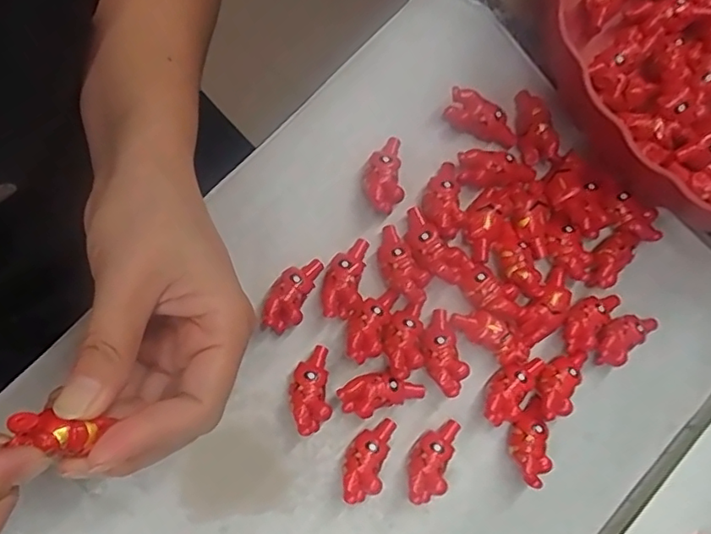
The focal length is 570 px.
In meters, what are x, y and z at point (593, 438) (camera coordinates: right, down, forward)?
(0.116, 0.087, 0.293)

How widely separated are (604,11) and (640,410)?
0.675 feet

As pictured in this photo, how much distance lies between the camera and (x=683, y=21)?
1.118 feet

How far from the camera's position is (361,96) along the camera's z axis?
312 millimetres

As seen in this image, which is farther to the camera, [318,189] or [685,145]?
[685,145]

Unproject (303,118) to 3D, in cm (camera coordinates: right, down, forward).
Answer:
(-2.9, -7.4, 30.1)

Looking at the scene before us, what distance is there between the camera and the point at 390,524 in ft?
0.833

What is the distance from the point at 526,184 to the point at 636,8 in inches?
4.46

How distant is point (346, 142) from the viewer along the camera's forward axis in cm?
30.4

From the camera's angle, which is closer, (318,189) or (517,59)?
(318,189)

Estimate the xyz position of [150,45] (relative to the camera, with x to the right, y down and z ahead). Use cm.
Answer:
(-9.3, -9.7, 25.4)

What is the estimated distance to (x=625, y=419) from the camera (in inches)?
11.76

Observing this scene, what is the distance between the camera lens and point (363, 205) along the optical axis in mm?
296

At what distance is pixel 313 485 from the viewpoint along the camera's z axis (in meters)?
0.251

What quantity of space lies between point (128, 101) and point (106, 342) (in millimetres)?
110

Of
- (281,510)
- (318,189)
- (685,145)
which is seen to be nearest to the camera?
(281,510)

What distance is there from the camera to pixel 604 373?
0.299 metres

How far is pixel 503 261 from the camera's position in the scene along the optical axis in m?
0.294

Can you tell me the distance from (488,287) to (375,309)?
0.056 m

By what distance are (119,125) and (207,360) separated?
106 mm

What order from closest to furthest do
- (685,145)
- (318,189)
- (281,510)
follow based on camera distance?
(281,510) → (318,189) → (685,145)
